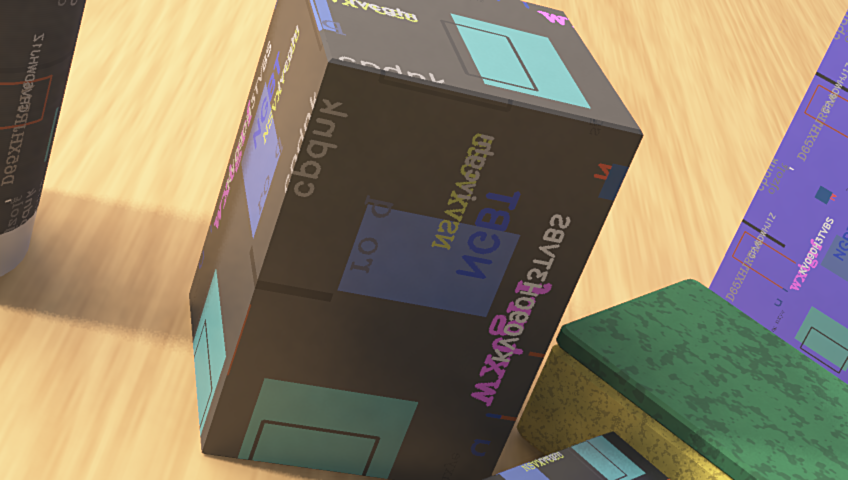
[request] What's the distance to the box seen at (400, 233) from the camera position? (in cm)
[reply] Maybe 33.4cm.
[request] Range to pixel (167, 65)? (in cm)
[reply] It's 54.6cm away.
[request] What's the camera's distance to pixel (233, 362)? (in cm)
[reply] About 34.5cm.
[request] Find the depth of pixel (343, 399). (in cm)
[reply] I'd estimate 35.7cm.
[request] depth of pixel (151, 140)
(in cm)
[reply] Its depth is about 49.1cm.
[request] Where along the depth axis is pixel (488, 38), counting from the camera? (in cm)
[reply] Its depth is about 35.1cm.
